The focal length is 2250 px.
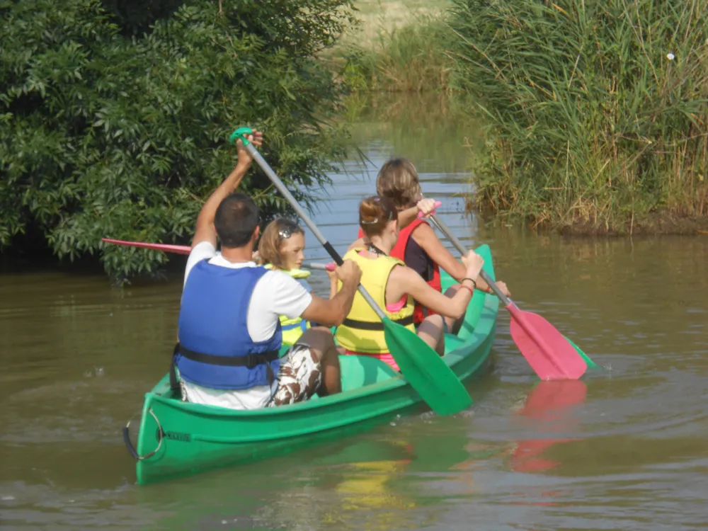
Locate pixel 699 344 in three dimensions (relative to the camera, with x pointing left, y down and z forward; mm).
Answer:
(-2203, 504, 14359)

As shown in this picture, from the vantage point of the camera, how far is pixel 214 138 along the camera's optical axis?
58.7ft

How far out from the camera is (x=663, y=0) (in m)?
20.4

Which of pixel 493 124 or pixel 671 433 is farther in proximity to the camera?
pixel 493 124

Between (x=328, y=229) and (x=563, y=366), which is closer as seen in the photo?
(x=563, y=366)

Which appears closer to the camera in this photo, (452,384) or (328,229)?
(452,384)

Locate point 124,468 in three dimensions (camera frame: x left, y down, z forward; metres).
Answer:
(1.05, 0.93, 10.32)

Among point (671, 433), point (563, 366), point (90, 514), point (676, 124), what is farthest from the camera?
point (676, 124)

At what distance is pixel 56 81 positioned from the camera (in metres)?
17.1

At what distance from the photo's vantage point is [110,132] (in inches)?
684

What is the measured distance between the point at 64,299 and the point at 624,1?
5820mm

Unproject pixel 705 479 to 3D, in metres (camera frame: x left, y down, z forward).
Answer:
(-1.52, 0.93, 9.73)

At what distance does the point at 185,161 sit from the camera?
18.1 meters

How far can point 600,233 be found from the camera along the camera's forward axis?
69.3 feet

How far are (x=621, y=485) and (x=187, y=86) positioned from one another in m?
8.22

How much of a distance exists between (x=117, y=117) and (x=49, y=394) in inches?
181

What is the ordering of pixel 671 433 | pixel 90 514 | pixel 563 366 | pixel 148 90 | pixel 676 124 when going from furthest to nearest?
1. pixel 676 124
2. pixel 148 90
3. pixel 563 366
4. pixel 671 433
5. pixel 90 514

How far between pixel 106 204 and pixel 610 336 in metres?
4.49

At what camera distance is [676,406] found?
472 inches

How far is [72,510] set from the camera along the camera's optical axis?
9.30 meters

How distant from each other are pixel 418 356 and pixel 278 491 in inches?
79.9

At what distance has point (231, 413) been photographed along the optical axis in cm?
981

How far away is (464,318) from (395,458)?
410 cm
